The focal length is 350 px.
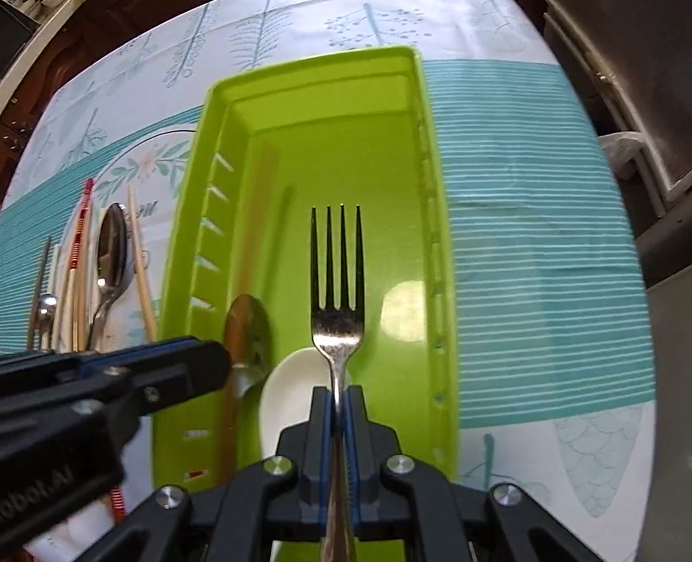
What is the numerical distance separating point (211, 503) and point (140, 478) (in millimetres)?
152

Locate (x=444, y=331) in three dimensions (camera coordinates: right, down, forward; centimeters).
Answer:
(3.4, 1.7, 11.5)

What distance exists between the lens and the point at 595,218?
154 millimetres

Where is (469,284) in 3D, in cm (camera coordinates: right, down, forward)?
(5.8, 0.1, 15.9)

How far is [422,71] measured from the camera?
14.3 cm

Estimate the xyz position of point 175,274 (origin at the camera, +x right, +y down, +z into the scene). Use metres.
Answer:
(-0.075, -0.004, 0.140)

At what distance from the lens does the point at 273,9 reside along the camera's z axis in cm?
27.3

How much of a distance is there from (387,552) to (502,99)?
26.3 cm

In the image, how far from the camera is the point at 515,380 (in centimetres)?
14.1

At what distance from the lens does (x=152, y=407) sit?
3.51 inches

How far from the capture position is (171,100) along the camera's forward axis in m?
0.25

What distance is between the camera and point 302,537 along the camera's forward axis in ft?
0.20

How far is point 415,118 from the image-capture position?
0.595 feet

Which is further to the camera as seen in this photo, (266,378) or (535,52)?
(535,52)

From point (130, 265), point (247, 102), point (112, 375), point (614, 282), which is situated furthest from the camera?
point (130, 265)

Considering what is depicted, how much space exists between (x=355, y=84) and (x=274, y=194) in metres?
0.08

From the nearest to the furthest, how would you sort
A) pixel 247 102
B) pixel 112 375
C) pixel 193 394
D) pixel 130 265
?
pixel 112 375 < pixel 193 394 < pixel 247 102 < pixel 130 265

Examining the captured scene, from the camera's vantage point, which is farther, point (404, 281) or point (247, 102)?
point (247, 102)

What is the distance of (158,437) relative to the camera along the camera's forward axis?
11.6 cm

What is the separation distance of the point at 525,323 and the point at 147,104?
0.35 meters

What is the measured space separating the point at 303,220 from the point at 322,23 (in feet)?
0.68

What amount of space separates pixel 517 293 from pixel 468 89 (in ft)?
0.45

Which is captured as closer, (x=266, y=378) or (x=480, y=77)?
(x=266, y=378)
